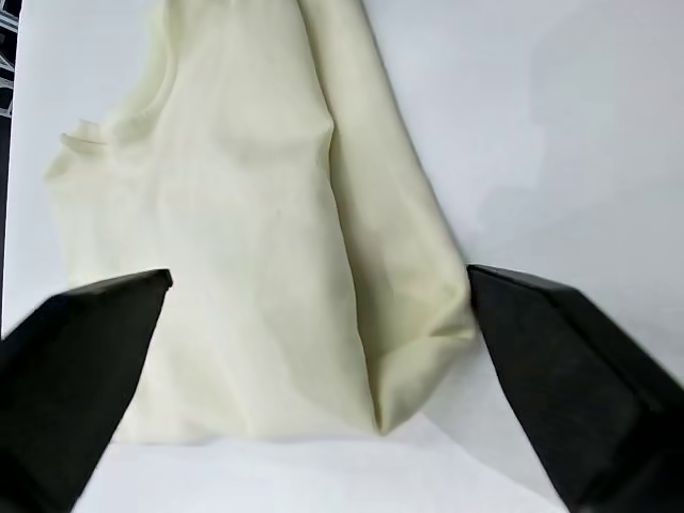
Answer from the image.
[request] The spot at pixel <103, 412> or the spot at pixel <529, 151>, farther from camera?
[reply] spot at pixel <529, 151>
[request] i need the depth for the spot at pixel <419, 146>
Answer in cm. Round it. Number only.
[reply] 11
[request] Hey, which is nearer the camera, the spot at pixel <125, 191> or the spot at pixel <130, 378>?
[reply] spot at pixel <130, 378>
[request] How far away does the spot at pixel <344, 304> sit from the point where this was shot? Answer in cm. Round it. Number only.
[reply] 10
